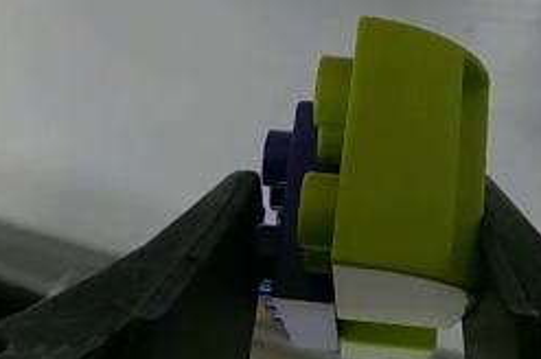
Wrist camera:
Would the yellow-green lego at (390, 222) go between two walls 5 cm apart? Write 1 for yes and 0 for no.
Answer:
1
